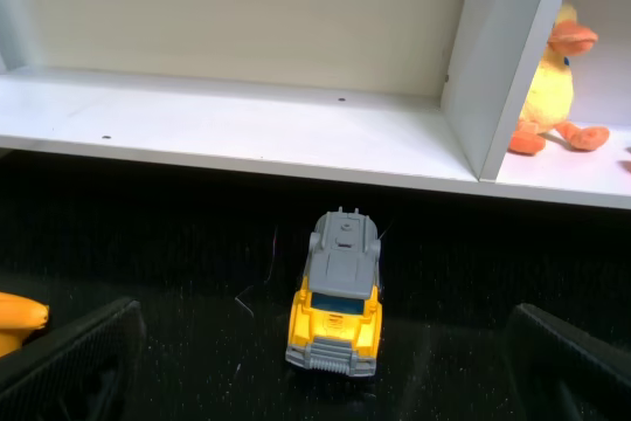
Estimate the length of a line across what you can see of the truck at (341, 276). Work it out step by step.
Actual size ≈ 10.5 cm
Edge pixels: (329, 369), (350, 213)
Size in the image = √((350 - 329)² + (369 - 213)²) = 157 px
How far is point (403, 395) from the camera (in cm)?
23.8
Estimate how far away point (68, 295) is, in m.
0.295
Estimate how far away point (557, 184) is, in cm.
28.3
